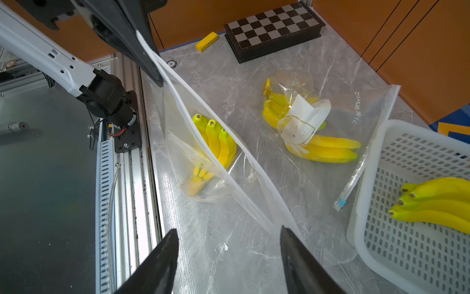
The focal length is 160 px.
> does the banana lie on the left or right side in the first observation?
right
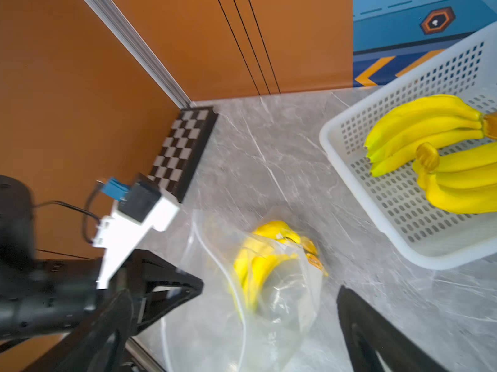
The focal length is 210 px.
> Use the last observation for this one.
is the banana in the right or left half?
right
